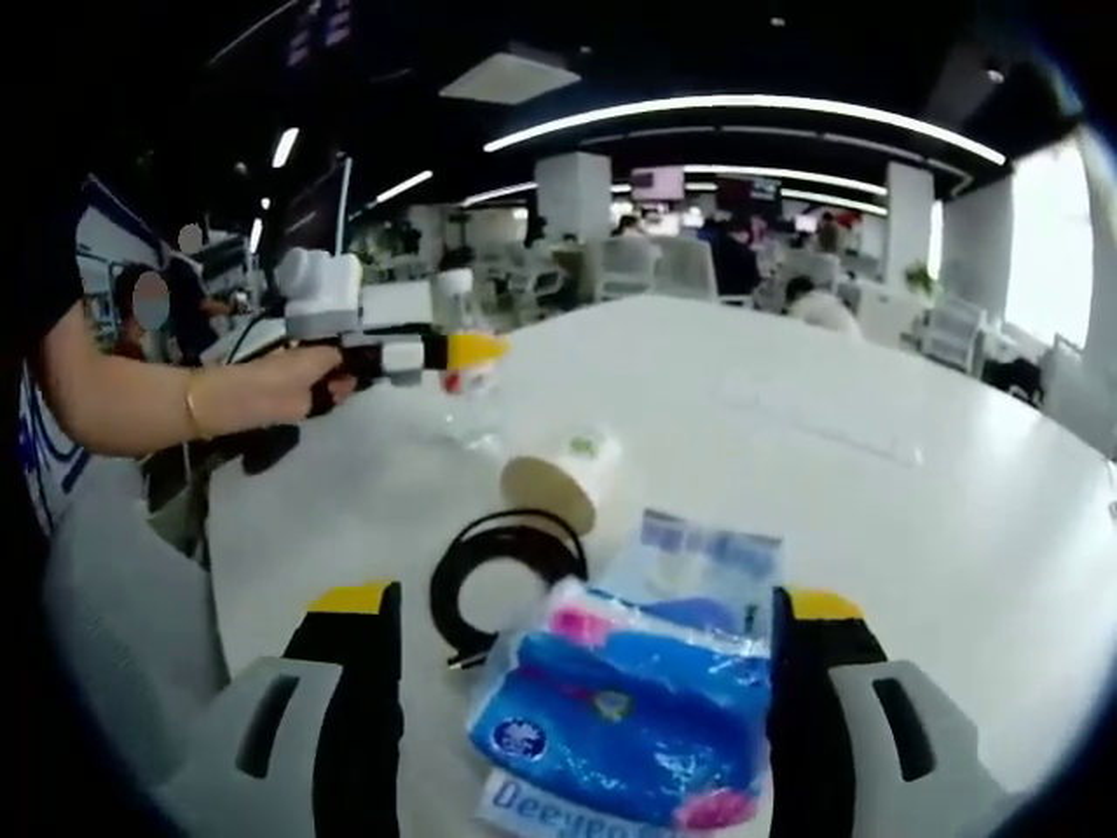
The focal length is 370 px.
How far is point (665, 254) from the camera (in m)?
2.578
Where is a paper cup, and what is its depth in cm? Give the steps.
Position in the image: (564, 475)
Endpoints: (524, 452), (608, 490)
Size in pixels = sqrt((608 - 524)^2 + (490 - 452)^2) = 92 px
Real size ≈ 6.1 cm
Depth = focal length * real size / size in pixels = 370 * 6.1 / 92 = 24.5 cm
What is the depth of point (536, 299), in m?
3.738
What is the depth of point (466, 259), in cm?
520.5
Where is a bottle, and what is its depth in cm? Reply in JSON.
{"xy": [472, 388], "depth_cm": 33.3}
